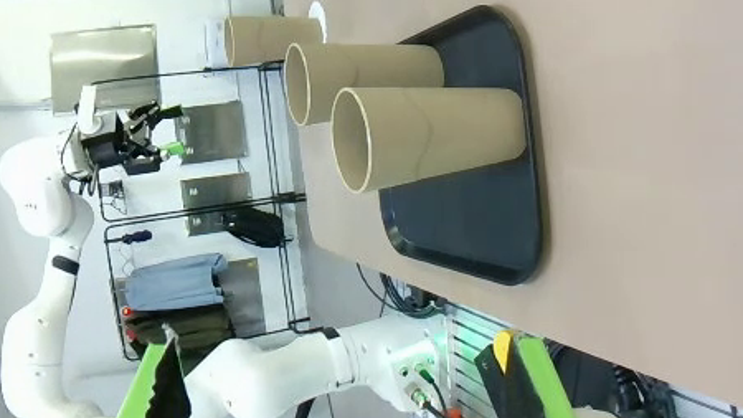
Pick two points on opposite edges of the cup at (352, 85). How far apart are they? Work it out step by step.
Actual size ≈ 16.8 cm
Edge pixels: (286, 85), (441, 85)
Size in pixels = 441 - 286 = 155 px
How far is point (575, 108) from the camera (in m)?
0.45
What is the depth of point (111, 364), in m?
4.09
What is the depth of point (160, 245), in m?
4.18
